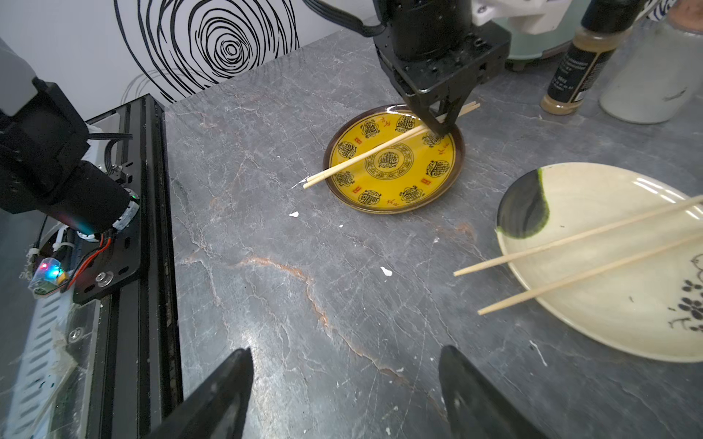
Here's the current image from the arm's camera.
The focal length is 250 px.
Sighting down the gripper, is the yellow plate at (x=396, y=194) within 30 mm of that line?
1) Yes 2) No
=> 2
Distance and direction, both horizontal and vertical, from the gripper's aim to the cream plate at (x=608, y=198)?
1) right by 226 mm; up by 8 mm 2) left by 226 mm; up by 8 mm
=> 1
Along the line the hand is pointing, how far ahead of the fingertips does the yellow plate at (x=396, y=194) lie?
1) 119 mm 2) 177 mm
=> 2
camera to the cream plate at (x=608, y=198) distance pls
1) 211 mm 2) 113 mm
=> 1
